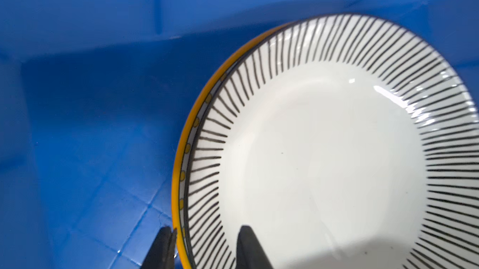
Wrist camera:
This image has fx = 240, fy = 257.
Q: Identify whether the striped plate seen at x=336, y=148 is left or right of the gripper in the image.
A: Right, I think.
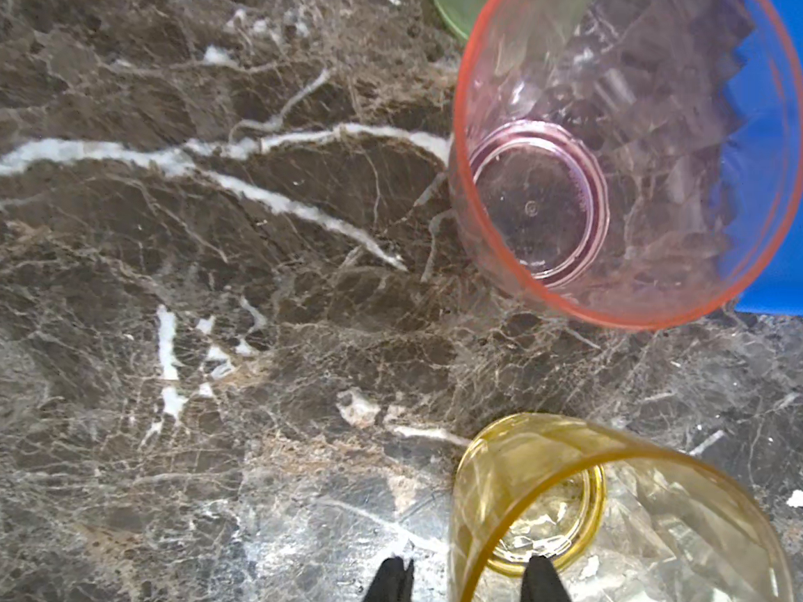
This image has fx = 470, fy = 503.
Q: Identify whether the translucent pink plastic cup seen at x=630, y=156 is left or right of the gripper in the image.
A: Right, I think.
